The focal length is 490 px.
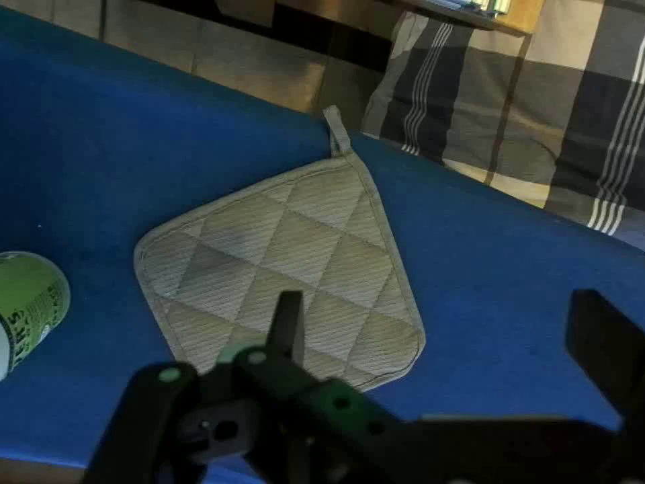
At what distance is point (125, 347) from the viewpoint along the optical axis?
1.357 feet

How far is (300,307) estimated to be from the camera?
14.7 cm

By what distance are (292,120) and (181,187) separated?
0.338ft

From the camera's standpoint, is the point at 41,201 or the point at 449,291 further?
the point at 449,291

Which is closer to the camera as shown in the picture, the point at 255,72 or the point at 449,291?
the point at 449,291

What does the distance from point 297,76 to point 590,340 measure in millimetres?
1094

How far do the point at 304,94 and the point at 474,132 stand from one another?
1.893 feet

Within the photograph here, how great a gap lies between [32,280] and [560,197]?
58.9 cm

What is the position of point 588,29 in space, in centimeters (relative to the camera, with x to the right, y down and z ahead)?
(33.1, -26.4, 60.0)

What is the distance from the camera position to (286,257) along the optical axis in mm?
413

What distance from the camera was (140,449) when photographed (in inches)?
3.42

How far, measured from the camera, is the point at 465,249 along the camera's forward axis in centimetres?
43.7

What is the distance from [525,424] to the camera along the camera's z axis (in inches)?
3.66

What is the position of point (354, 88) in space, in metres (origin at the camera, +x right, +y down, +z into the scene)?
(0.076, -0.362, 1.162)

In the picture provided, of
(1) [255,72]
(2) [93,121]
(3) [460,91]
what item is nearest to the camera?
(2) [93,121]

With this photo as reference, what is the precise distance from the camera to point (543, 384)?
1.579ft

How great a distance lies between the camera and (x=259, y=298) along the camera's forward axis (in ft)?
1.364

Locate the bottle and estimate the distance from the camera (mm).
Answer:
(13, 303), 314 mm
